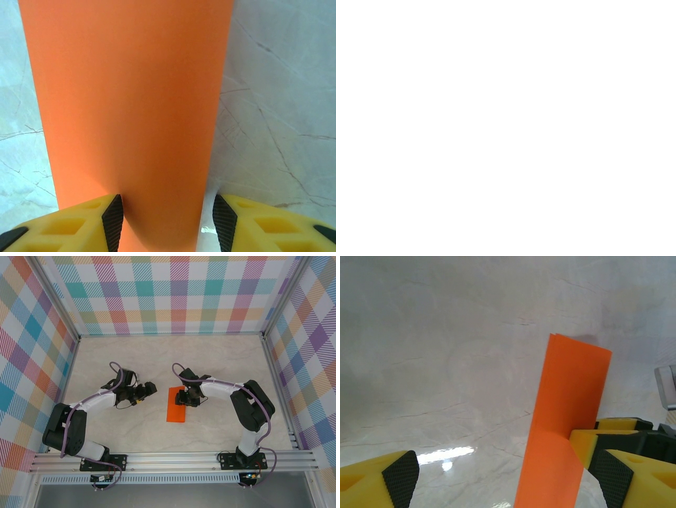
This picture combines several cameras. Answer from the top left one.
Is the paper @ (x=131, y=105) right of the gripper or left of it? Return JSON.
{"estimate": "left"}
